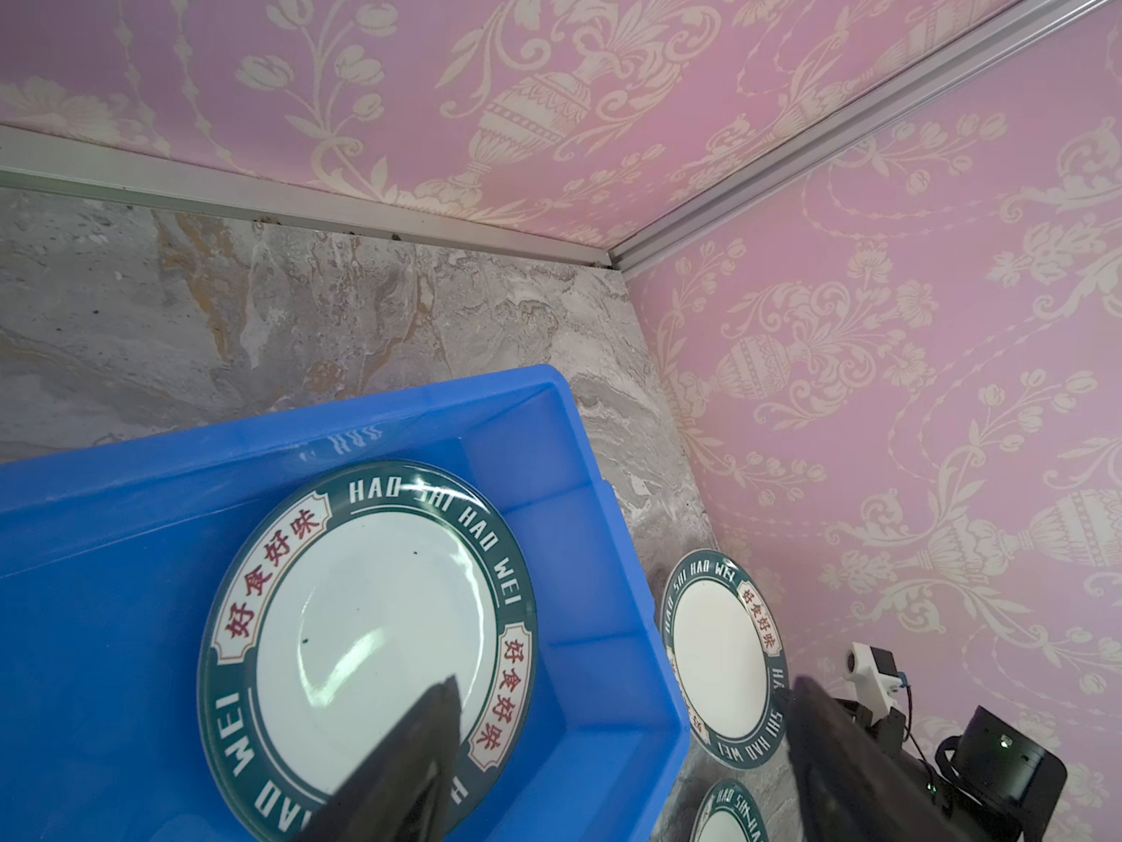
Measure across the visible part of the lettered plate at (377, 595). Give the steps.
Physical size ~ 17.1 cm
Edge pixels: (198, 671), (536, 630)
Apparent size = sqrt((536 - 198)**2 + (671 - 630)**2) = 340 px
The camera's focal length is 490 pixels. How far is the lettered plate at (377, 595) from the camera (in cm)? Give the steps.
Depth = focal length * physical size / apparent size = 490 * 17.1 / 340 = 24.6 cm
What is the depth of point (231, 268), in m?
0.263
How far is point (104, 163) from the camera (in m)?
0.236
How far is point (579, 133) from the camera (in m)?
0.393
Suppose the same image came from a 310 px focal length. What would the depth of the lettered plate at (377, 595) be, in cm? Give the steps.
Depth = focal length * physical size / apparent size = 310 * 17.1 / 340 = 15.6 cm
